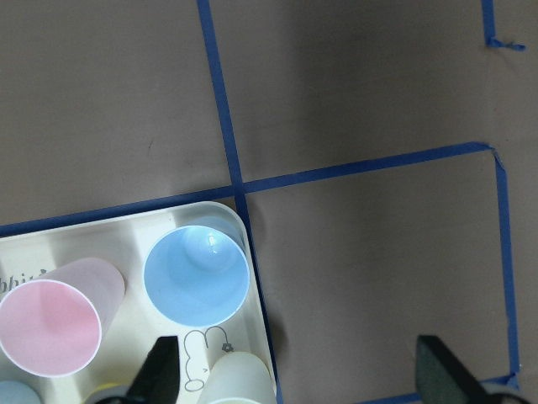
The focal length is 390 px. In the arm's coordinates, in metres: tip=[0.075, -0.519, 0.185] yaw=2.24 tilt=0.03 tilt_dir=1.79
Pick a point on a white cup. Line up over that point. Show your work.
White cup: pixel (239, 379)
Going straight down, the gripper lands at: (280, 238)
Gap right in the picture ≈ -0.037 m
Gap up in the picture ≈ -0.107 m
Picture right, in the arm's axes = (cos(yaw), sin(yaw)) = (cos(2.24), sin(2.24)) = (-0.620, 0.784)
Picture up, in the arm's axes = (-sin(yaw), cos(yaw)) = (-0.784, -0.620)
Move = gap right × picture right + gap up × picture up = -0.037 × (-0.620, 0.784) + (-0.107) × (-0.784, -0.620) = (0.107, 0.037) m
New position = tip + move = (0.075, -0.519) + (0.107, 0.037) = (0.182, -0.482) m
Distance to move = √(0.107² + 0.037²) = 0.113 m
Lined up to begin with (within 0.02 m)? 0.113 ≥ 0.02, so no
